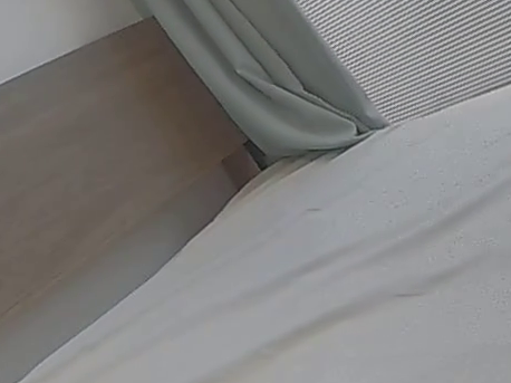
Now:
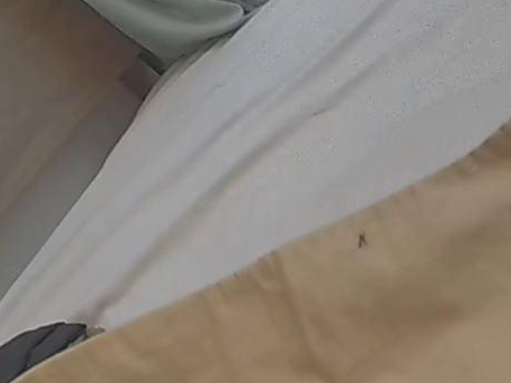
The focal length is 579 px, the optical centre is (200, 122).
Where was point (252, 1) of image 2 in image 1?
[368, 123]
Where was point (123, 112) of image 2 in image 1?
[216, 196]
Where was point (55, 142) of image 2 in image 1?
[142, 210]
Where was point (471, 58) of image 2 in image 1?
out of view
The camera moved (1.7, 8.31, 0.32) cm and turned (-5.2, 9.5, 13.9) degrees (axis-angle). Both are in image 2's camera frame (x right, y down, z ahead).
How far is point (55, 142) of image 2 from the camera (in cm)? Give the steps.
Same point in image 1: (142, 210)
Lens distortion: small
With the camera's turn undone = (142, 210) rotated by (5.2, -9.5, -13.9) degrees = (62, 182)
Disparity in y = 182 - 142 = 40 px
Pixels from centre = 182 - 122 = 60 px
Depth = (focal length × move down - pixels from centre × move ahead) / disparity = (579 × 8.31 - 60 × 0.32) / 40 = (4811.49 - 19.2) / 40 = 4792.29 / 40 = 119.8 cm
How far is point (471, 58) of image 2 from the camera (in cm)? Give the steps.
Same point in image 1: out of view, so can't triangulate
Depth ≈ 41.7 cm
